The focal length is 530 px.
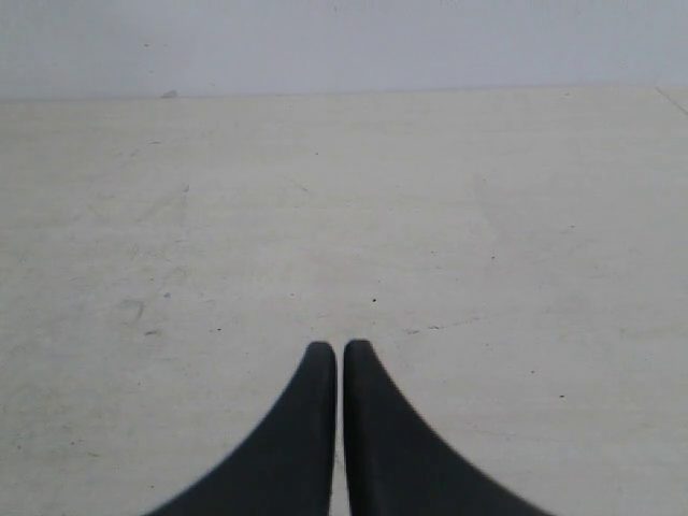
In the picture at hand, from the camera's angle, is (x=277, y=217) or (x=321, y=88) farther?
(x=321, y=88)

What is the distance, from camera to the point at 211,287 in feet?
1.269

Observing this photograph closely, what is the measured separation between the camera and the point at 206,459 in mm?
283

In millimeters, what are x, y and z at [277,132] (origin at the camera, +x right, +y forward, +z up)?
(-70, 576, 113)

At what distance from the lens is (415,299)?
14.54 inches

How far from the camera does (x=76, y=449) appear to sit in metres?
0.290

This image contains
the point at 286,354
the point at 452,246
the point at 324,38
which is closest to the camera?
the point at 286,354

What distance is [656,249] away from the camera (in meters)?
0.400

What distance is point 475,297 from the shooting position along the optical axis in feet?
1.207

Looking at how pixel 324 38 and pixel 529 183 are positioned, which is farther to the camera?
pixel 324 38

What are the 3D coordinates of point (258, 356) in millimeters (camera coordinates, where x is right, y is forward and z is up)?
(-53, 335, -76)

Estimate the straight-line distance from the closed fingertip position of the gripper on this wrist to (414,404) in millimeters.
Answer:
199

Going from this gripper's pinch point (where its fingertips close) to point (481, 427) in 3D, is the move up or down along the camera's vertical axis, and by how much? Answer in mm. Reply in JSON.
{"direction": "down", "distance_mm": 72}

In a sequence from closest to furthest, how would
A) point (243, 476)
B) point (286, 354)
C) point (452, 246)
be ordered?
1. point (243, 476)
2. point (286, 354)
3. point (452, 246)

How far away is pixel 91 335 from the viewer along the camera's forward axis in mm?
355

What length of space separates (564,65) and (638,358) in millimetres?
416

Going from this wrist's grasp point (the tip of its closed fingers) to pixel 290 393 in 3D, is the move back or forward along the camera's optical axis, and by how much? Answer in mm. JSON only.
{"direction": "back", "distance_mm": 29}

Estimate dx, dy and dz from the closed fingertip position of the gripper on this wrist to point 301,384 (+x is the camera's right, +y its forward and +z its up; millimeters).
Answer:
(-7, -26, 6)

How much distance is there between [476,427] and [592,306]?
5.07 inches

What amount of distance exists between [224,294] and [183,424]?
10.4 cm

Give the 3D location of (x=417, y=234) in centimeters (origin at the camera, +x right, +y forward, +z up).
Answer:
(6.1, 42.7, 0.1)

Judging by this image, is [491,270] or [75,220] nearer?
[491,270]

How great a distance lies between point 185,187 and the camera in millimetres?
495

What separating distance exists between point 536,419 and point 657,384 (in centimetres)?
7.8

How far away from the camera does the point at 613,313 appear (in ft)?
1.156

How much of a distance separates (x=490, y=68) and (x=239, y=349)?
0.464 metres

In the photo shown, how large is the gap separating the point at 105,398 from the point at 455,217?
28.9 cm
